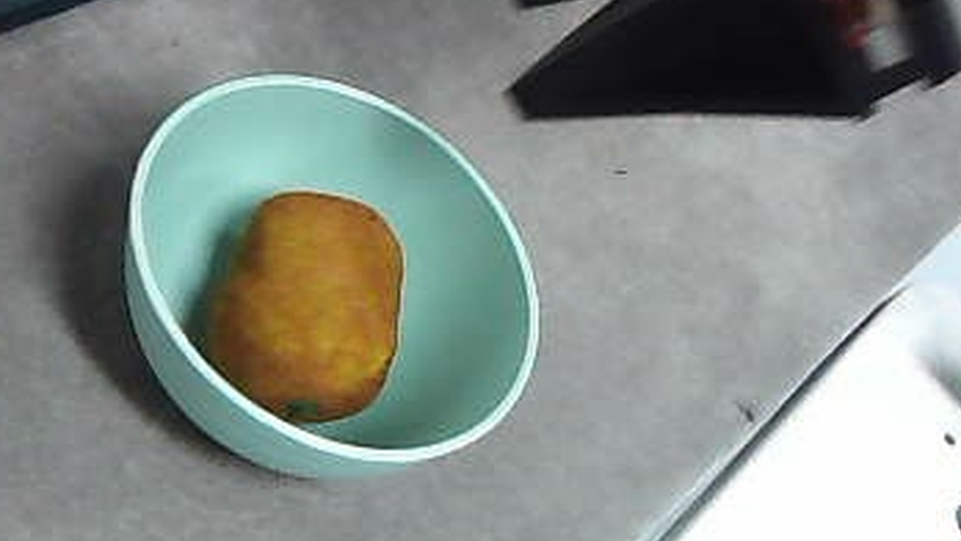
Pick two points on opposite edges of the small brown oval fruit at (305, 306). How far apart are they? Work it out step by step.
Physical size ≈ 5.1 cm
Edges: (214, 299), (399, 314)
Size in the image = sqrt((399 - 214)^2 + (314 - 299)^2) = 186 px
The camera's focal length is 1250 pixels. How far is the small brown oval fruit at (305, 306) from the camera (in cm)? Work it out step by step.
Distance = focal length * physical size / size in the image = 1250 * 5.1 / 186 = 34.3 cm
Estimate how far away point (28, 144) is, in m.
0.377
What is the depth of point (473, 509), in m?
0.392
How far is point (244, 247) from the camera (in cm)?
34.9
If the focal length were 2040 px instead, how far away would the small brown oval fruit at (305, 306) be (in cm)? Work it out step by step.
Distance = focal length * physical size / size in the image = 2040 * 5.1 / 186 = 55.9 cm
